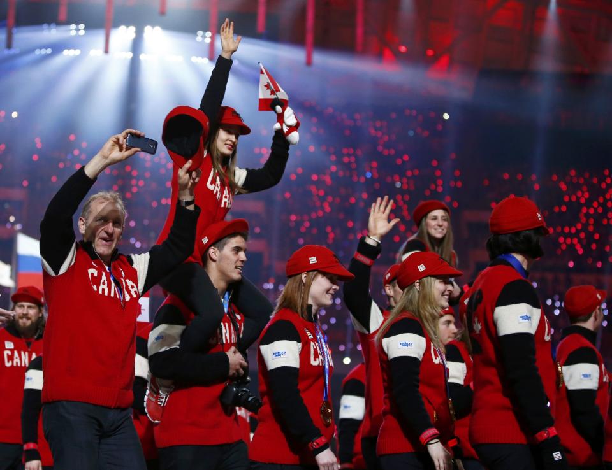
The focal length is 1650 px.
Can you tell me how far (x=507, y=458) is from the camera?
6.30m

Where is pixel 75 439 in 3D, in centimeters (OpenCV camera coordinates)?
(-78, 69, 560)

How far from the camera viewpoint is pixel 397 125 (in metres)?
22.3

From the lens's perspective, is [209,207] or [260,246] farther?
[260,246]

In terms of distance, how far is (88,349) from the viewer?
5.80m

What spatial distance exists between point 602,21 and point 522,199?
14.0m

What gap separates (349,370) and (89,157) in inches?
181

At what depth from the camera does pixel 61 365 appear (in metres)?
5.75

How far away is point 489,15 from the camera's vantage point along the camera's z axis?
20672 mm

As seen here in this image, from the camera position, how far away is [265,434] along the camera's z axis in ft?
22.1

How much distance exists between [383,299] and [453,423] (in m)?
16.6

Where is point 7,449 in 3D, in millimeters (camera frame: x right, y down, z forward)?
(-1886, 1355, 10437)

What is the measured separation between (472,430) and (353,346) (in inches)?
683

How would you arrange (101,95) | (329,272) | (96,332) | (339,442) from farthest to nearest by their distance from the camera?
(101,95)
(339,442)
(329,272)
(96,332)

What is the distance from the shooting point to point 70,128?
21.0 meters

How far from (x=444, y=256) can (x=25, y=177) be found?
12503 mm

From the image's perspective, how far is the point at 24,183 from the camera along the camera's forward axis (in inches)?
864

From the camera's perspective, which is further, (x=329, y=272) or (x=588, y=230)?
(x=588, y=230)

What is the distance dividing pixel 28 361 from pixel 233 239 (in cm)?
367

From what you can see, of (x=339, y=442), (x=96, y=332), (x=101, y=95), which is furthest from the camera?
(x=101, y=95)

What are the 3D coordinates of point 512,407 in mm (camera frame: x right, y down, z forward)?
(795, 667, 6371)

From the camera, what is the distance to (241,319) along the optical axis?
7551 millimetres
